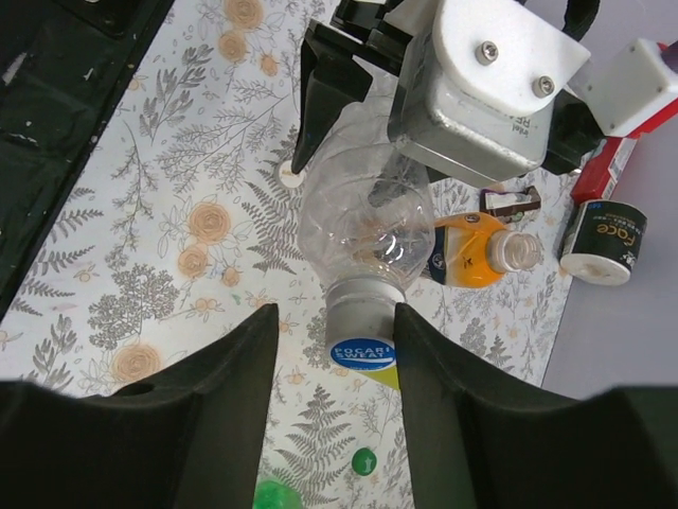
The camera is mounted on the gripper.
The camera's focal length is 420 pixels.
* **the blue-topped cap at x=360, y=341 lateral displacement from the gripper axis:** right 9 millimeters
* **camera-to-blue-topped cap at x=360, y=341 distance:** 145 millimeters
